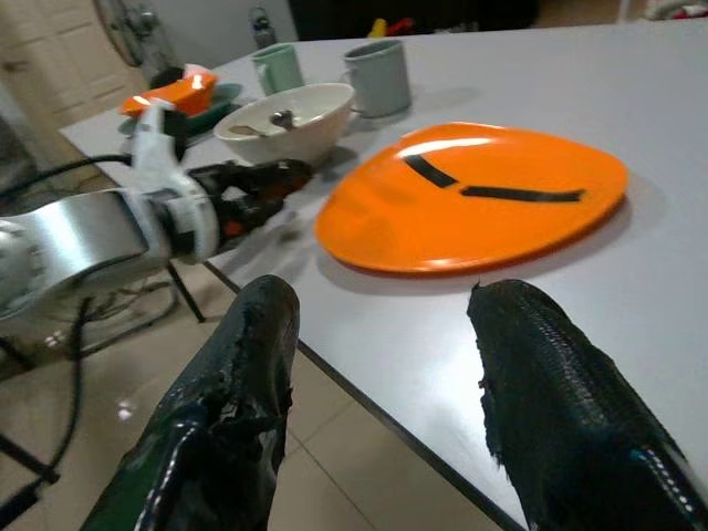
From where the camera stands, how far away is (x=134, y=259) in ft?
0.892

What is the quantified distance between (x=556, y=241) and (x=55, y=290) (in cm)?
29.0

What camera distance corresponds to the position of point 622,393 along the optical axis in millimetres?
57

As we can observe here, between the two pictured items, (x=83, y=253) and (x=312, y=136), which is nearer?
(x=83, y=253)

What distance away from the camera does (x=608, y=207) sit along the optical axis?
27.5cm

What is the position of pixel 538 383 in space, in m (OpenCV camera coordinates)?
(0.028, 0.018, 0.067)

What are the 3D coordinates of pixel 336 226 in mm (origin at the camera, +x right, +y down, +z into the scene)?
(-12, -28, 361)

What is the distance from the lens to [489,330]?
82 millimetres

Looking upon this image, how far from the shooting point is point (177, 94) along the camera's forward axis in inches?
33.12

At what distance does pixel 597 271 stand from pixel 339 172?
27.7cm

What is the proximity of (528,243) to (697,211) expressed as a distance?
10.2cm

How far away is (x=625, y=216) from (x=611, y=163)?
0.183ft

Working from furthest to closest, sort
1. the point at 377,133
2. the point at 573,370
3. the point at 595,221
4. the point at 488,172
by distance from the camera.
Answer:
the point at 377,133, the point at 488,172, the point at 595,221, the point at 573,370

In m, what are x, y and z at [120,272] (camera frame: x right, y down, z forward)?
(-0.139, 0.007, 0.270)

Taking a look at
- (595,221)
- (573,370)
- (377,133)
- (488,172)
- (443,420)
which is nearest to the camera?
(573,370)

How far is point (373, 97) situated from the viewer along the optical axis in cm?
55.6

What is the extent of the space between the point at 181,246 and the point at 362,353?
143 millimetres

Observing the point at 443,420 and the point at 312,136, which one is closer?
the point at 443,420

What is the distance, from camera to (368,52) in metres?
0.586

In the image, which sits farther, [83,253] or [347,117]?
[347,117]

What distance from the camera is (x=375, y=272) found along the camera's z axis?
1.009ft

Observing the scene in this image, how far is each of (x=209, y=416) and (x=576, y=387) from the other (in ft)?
0.165

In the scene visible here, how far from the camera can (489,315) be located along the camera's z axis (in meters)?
0.084
